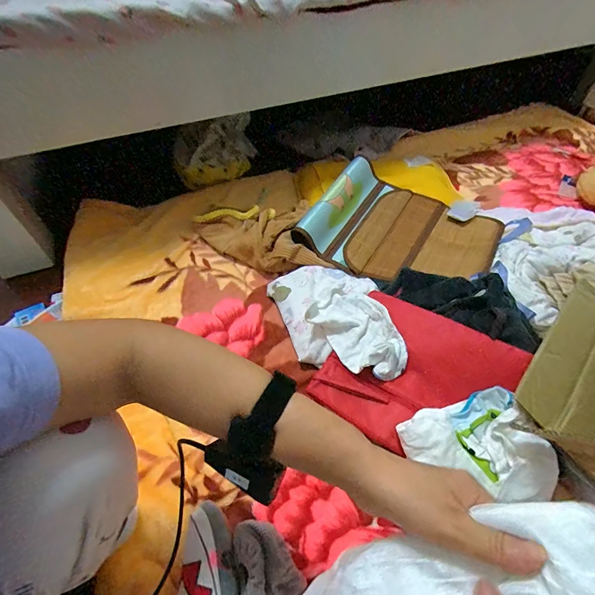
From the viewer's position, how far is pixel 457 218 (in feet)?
2.734

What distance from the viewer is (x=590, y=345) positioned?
55.2 cm

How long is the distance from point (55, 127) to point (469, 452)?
1026 millimetres

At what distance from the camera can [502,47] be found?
3.097 ft

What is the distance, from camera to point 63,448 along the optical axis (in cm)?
23.4

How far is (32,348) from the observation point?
0.211 m

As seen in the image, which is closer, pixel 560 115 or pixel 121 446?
pixel 121 446

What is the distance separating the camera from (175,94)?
79.6cm

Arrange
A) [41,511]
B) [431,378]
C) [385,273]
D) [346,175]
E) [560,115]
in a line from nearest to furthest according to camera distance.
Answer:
1. [41,511]
2. [431,378]
3. [385,273]
4. [346,175]
5. [560,115]

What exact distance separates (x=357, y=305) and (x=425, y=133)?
2.508 feet

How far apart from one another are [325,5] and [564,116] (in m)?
1.021

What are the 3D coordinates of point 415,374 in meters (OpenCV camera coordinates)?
(0.216, 0.141, 0.625)

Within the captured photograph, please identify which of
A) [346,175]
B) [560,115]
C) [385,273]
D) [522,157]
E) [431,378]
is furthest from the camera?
[560,115]

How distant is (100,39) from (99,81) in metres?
0.127

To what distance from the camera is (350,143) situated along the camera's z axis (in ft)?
3.556

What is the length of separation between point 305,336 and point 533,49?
1099 mm

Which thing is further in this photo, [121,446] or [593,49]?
[593,49]

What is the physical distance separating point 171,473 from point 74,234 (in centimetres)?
61.7

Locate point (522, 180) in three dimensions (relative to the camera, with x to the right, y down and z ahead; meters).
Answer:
(0.667, -0.346, 1.006)

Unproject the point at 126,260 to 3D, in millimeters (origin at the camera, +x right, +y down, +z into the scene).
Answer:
(-412, -89, 821)

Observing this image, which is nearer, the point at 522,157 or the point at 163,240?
the point at 163,240

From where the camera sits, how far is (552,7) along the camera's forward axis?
35.32 inches

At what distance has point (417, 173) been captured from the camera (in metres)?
0.954
